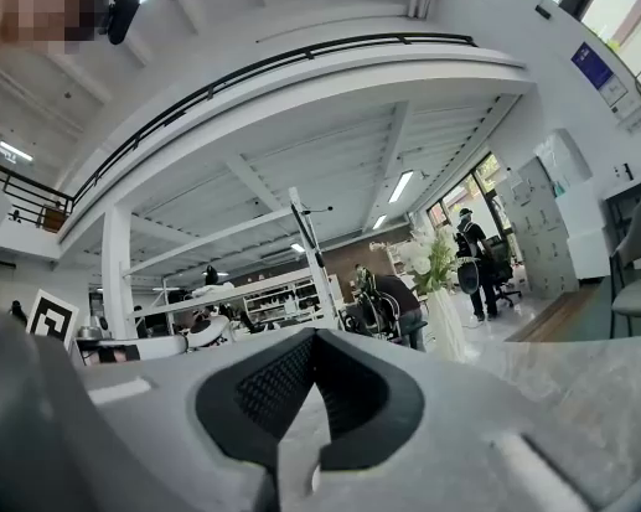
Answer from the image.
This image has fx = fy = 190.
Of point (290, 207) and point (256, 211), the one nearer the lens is point (290, 207).
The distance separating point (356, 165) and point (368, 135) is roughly 2.1 feet.
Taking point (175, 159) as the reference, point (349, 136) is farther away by 2.5 feet.
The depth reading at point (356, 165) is 9.0 feet.
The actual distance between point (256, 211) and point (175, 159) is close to 6.4 feet.
